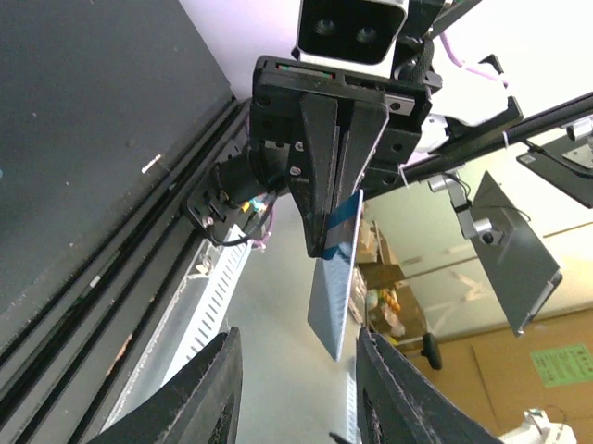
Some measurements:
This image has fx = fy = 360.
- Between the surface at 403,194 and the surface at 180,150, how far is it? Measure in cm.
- Straight line: 316.7 centimetres.
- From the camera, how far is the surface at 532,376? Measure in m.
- 3.362 metres.
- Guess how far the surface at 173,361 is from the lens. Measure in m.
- 0.328 metres or so.
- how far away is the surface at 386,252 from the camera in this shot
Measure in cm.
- Close to 366.2 centimetres.
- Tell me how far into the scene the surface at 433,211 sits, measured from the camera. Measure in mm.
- Roughly 3416 millimetres.
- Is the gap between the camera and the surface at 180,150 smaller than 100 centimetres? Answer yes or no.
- yes
